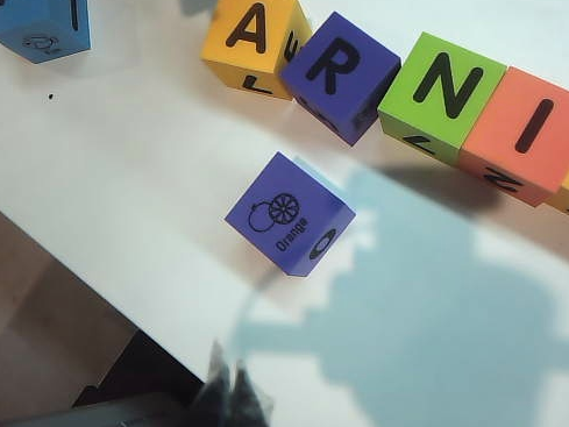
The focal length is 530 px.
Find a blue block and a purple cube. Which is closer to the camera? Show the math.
Blue block: at (36, 6), depth ≈ 38.1 cm
Purple cube: at (292, 219), depth ≈ 30.6 cm
Comparison: 30.6 < 38.1
Closer to the camera: purple cube
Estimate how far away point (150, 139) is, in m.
0.398
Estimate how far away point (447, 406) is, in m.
0.314
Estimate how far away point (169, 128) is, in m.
0.395
